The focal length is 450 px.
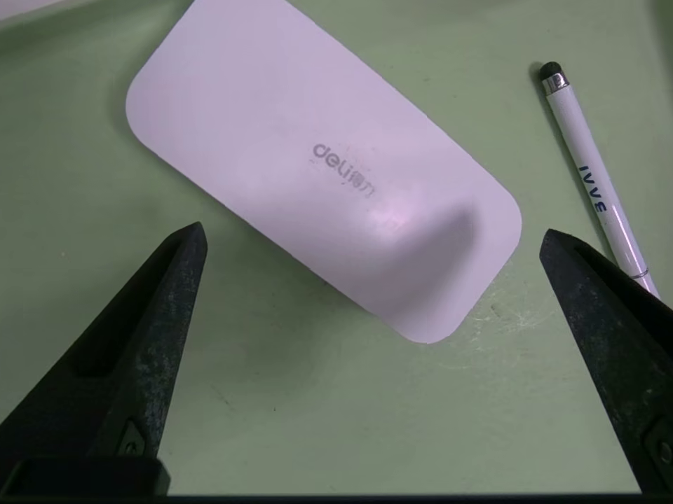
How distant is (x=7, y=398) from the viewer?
15.7cm

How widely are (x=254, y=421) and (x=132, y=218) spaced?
0.285 ft

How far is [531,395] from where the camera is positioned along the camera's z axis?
18.6 centimetres

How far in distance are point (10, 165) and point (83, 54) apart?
0.045 meters

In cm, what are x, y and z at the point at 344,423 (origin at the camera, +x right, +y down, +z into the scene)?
(0.3, 6.7, 17.6)

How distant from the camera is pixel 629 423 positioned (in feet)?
0.278

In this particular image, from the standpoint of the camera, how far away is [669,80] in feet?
0.604

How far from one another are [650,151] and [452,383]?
12.6 cm

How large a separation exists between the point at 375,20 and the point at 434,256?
90 millimetres

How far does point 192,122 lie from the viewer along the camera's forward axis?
0.438 ft

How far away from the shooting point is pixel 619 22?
0.179 meters

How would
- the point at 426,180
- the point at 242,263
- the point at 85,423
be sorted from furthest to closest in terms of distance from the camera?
the point at 242,263 → the point at 426,180 → the point at 85,423

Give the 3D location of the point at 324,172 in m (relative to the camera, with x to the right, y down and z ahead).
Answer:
(-0.004, -0.024, 0.137)

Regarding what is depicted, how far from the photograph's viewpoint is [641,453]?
8.1cm

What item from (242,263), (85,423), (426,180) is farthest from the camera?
(242,263)

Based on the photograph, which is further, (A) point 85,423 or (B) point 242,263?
(B) point 242,263

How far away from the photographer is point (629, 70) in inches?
7.15

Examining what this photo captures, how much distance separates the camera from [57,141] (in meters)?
0.153

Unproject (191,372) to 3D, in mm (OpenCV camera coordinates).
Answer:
(-53, 44, 166)

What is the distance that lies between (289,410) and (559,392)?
0.113 meters

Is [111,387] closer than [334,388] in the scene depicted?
Yes

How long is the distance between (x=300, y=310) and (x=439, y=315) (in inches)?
2.01

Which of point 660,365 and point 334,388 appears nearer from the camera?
point 660,365
